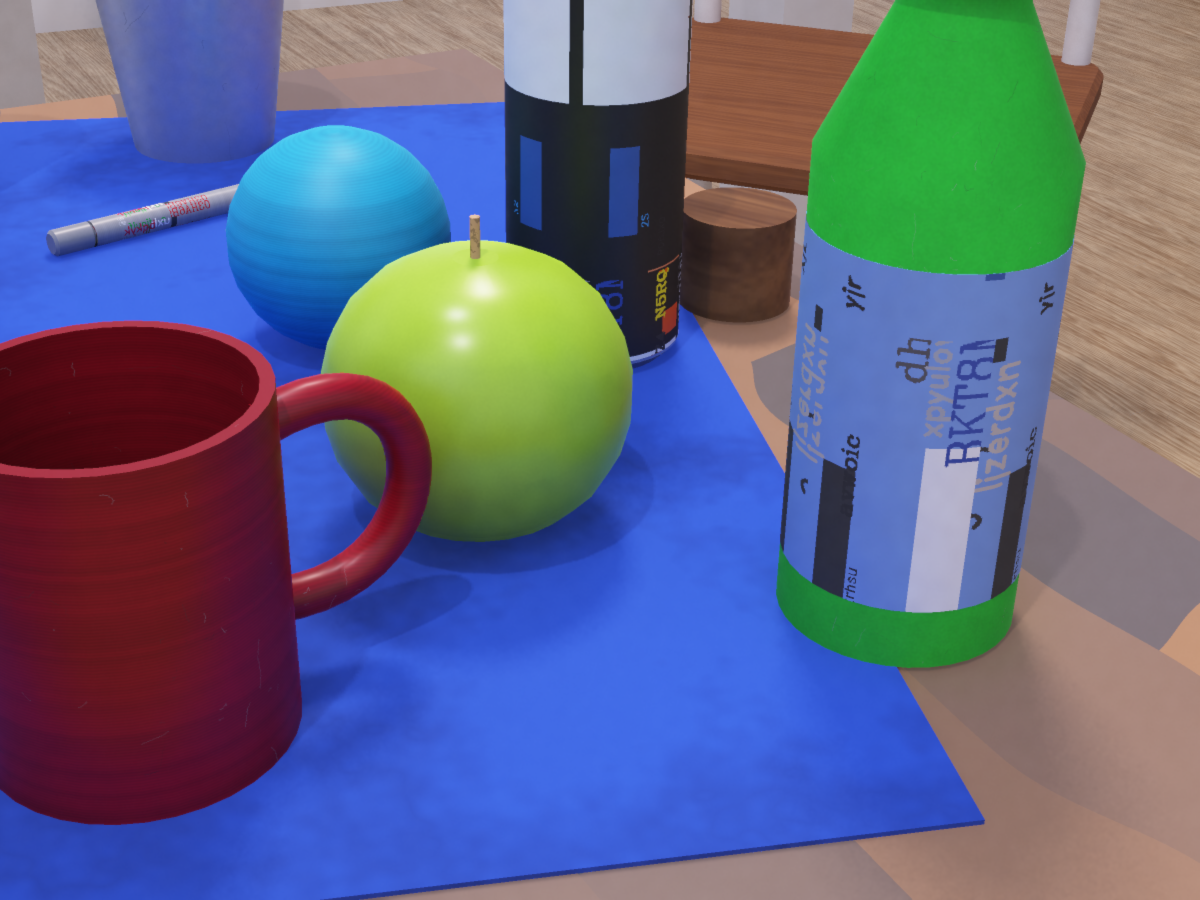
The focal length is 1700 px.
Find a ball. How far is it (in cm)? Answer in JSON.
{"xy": [327, 224], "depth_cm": 47.8}
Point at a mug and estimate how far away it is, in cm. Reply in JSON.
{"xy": [165, 562], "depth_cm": 30.8}
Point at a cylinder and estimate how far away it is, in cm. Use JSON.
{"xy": [737, 254], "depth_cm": 53.2}
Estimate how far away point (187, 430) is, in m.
0.359
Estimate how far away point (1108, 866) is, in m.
0.328
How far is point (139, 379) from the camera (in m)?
0.355
